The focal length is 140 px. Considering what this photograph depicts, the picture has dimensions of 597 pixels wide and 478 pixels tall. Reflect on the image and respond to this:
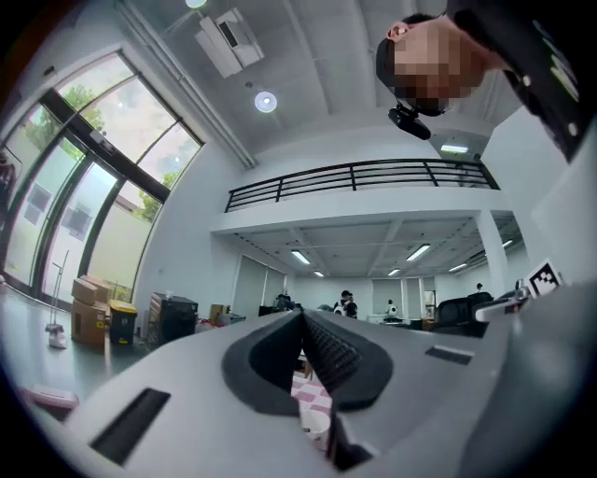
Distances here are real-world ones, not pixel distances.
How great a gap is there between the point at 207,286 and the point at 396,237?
4.384 metres

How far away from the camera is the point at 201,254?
105.31 inches

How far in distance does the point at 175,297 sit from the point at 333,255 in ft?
12.580

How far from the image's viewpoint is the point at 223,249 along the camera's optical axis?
3271 mm

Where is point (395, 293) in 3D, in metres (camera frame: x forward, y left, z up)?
(5.132, -4.190, -2.249)

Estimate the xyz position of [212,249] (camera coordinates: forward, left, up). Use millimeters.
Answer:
(2956, 1997, -194)

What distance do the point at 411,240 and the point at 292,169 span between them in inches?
127.88

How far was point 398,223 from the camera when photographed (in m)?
2.004

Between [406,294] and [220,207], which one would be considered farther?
[406,294]

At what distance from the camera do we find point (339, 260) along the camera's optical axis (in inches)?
175.73

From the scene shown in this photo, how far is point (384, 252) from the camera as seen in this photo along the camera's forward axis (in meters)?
3.497

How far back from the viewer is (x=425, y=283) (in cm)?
488.6

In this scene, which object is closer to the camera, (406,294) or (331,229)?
(331,229)

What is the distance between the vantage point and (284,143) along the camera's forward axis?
3383mm

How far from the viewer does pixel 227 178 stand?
3361 millimetres

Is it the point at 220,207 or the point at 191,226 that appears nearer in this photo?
the point at 191,226

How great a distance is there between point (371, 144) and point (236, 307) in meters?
5.311
